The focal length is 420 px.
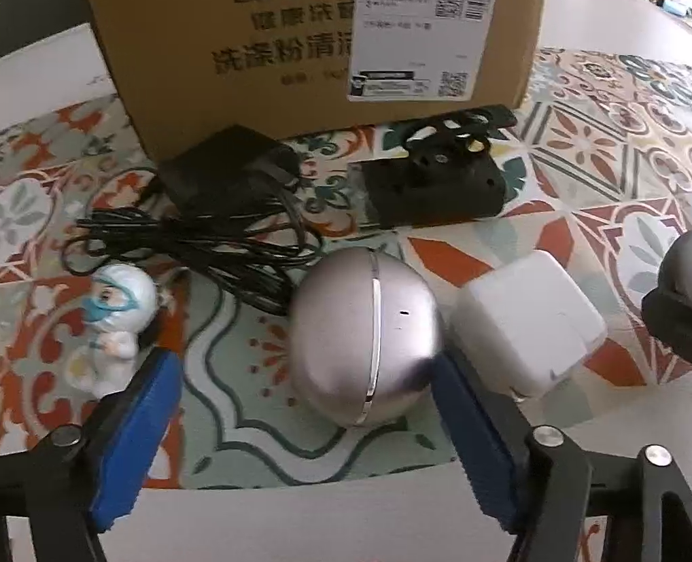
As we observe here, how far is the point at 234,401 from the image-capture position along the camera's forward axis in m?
0.143

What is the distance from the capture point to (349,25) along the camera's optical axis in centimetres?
16.7

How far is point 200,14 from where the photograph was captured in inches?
5.91

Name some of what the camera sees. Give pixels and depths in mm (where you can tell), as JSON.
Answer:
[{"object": "white charger block", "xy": [526, 327], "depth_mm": 123}, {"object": "tangled black cable", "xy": [201, 245]}, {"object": "silver egg-shaped case", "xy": [363, 334], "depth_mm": 126}, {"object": "cardboard box", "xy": [310, 7], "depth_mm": 158}]

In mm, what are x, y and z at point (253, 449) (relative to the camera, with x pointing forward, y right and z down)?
(133, -30, 58)

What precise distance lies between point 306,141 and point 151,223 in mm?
103

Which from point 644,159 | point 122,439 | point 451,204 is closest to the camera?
point 122,439

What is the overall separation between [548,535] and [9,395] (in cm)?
20.1

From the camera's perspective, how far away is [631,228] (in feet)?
0.602

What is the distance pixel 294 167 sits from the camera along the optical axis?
0.185 metres

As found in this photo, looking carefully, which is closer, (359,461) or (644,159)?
(359,461)

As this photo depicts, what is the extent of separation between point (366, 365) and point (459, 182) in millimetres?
94

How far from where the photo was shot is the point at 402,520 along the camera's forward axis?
11.8 cm

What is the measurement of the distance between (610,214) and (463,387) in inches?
6.12

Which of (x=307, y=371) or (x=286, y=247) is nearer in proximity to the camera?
(x=307, y=371)

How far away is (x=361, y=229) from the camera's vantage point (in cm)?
18.7

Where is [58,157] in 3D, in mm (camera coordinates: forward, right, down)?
(236, -202, -85)

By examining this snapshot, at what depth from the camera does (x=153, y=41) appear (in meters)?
0.156
